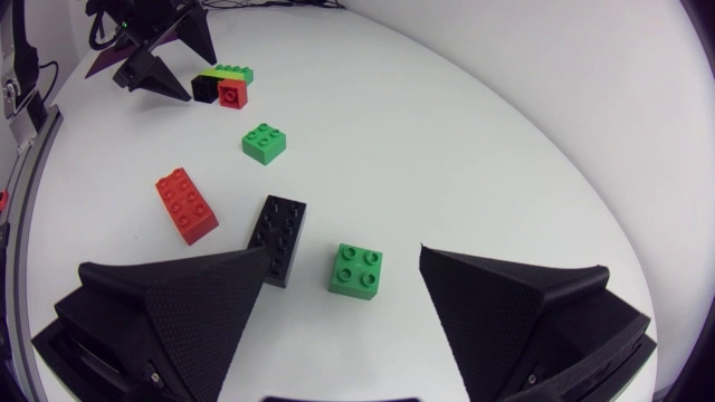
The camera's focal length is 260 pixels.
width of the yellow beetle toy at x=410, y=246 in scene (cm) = Not visible
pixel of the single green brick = x=355, y=268
